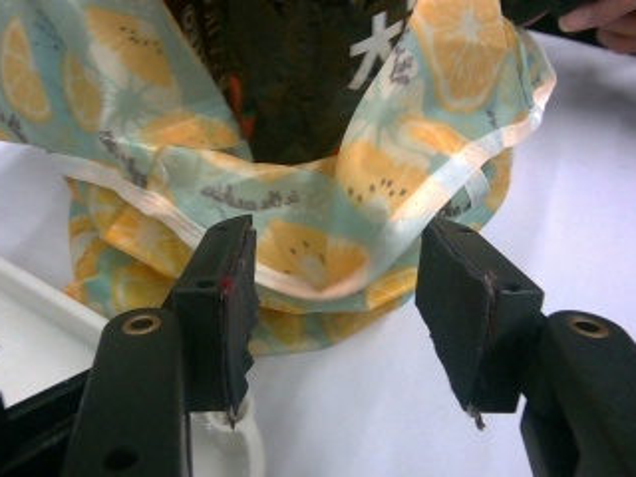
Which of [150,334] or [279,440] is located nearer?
[150,334]

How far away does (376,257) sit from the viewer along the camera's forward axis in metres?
0.135

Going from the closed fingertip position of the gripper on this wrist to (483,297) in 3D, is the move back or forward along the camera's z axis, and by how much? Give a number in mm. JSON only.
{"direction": "back", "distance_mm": 37}

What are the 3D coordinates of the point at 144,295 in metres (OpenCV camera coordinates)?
(-0.068, 0.022, 0.166)

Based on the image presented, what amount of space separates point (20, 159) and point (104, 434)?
0.879 feet

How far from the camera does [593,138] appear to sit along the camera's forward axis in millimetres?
293

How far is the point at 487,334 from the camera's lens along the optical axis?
0.253ft

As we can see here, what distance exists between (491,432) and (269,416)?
9.3 cm

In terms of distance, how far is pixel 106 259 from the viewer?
168mm

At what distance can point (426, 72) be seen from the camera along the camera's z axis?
0.140 meters

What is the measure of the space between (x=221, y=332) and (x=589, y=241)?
23.6cm

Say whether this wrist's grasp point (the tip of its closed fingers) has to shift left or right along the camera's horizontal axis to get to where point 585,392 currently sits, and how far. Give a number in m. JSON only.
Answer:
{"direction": "right", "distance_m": 0.031}

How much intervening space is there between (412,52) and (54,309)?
0.165m

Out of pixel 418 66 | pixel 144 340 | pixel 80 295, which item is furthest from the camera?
pixel 80 295

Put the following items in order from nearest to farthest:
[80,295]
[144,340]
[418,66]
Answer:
[144,340] → [418,66] → [80,295]

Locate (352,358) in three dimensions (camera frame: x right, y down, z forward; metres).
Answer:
(0.015, 0.054, 0.196)

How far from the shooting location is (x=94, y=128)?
5.63 inches

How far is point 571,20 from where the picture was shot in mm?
259

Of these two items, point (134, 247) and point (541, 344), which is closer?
point (541, 344)

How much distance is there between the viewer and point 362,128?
139 mm

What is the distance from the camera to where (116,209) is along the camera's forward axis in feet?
0.530

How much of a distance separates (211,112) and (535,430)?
0.135 m

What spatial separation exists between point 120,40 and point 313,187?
7.9 cm

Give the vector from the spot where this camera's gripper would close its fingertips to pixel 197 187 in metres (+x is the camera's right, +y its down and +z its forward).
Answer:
(-0.045, -0.025, 0.031)

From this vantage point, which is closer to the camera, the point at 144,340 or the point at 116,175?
the point at 144,340

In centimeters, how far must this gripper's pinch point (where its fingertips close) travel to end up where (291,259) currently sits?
3.7

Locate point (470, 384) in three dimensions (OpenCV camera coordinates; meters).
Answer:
(0.028, 0.027, 0.082)
